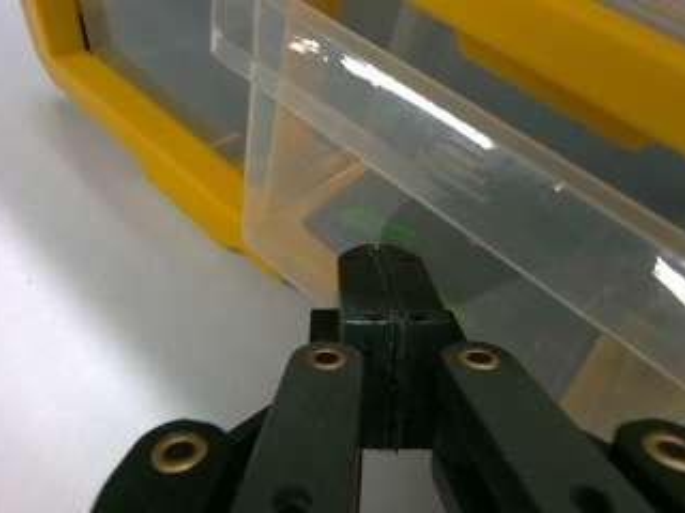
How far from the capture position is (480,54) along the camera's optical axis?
0.294ft

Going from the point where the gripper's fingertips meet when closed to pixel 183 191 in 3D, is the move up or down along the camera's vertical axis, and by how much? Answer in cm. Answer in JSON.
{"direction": "up", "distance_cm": 3.1}

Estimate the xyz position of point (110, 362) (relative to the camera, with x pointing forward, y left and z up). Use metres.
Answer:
(0.142, 0.071, -0.033)

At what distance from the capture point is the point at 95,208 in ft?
0.584

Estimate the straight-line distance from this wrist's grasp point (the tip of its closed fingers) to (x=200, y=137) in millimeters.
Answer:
104

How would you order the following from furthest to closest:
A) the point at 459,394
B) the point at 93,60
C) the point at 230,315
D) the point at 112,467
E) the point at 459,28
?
the point at 93,60 > the point at 230,315 > the point at 112,467 > the point at 459,28 > the point at 459,394

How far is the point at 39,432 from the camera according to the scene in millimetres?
126

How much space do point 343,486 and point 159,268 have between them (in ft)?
0.452

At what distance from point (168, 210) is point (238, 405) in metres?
0.086

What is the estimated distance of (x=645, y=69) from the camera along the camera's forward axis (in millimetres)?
72

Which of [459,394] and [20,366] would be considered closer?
[459,394]

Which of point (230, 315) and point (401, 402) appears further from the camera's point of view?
point (230, 315)

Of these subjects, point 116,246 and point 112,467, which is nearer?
point 112,467

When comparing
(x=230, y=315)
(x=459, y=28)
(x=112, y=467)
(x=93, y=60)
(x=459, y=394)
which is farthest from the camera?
(x=93, y=60)

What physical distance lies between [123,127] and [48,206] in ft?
0.135

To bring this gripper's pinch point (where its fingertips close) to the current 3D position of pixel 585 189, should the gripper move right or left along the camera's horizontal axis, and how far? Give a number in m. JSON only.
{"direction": "right", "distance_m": 0.025}

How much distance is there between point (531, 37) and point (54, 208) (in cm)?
17.1

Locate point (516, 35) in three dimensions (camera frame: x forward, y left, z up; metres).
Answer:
(0.081, -0.030, 0.039)

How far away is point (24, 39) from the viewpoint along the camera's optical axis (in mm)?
238

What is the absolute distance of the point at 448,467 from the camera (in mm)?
71

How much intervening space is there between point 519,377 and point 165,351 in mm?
118

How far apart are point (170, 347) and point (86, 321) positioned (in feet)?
0.093

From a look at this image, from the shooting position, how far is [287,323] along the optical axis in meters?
0.163

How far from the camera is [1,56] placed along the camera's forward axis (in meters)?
0.224

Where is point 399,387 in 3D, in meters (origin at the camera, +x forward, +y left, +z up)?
(0.077, -0.009, -0.022)

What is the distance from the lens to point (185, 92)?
0.558 feet

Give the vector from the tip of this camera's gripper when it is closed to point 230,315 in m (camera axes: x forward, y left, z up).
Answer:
(0.048, 0.046, -0.014)
